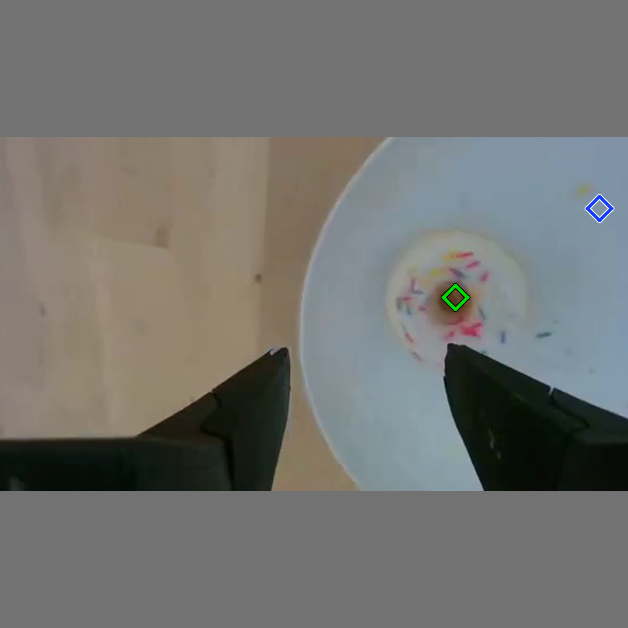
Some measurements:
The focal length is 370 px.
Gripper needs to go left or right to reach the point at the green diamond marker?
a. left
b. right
b
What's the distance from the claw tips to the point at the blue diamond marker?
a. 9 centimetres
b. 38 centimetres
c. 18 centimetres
a
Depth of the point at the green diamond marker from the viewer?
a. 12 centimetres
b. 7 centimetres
a
